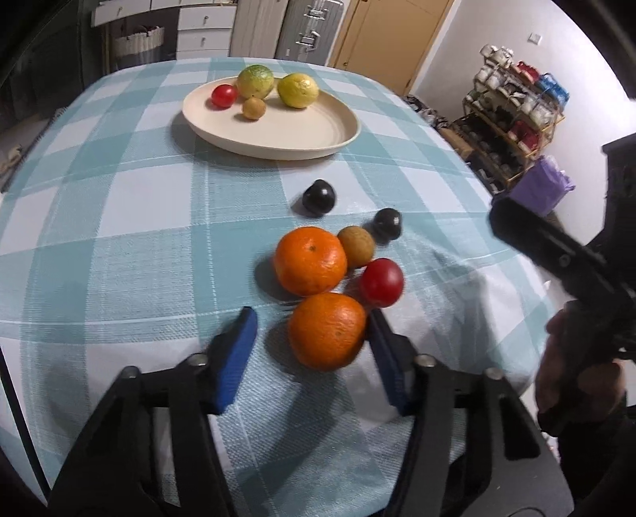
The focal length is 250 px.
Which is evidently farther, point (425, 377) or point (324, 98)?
point (324, 98)

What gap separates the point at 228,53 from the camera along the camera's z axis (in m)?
1.111

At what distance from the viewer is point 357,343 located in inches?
4.32

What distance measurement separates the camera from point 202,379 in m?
0.068

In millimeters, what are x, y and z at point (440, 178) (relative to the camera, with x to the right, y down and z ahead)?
(174, -95, 290)

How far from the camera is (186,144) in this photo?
200 millimetres

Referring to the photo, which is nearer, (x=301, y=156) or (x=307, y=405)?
(x=307, y=405)

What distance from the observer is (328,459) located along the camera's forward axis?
0.096 metres

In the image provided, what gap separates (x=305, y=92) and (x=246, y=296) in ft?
0.806

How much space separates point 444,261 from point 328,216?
0.377 feet

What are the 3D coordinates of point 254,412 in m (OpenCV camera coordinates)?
(-0.030, 0.085, 0.104)

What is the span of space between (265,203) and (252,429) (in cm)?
15.3

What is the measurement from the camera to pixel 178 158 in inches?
7.38

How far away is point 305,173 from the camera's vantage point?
21.4 cm

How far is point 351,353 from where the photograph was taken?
0.355 feet

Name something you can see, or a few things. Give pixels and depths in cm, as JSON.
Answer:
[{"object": "red tomato", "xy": [382, 282], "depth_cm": 14.1}, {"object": "brown longan", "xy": [357, 245], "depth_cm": 15.2}, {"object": "cream plate", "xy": [318, 131], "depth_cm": 25.9}]

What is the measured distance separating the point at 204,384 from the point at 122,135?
10.87 inches

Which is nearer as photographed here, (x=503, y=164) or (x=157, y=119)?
(x=157, y=119)
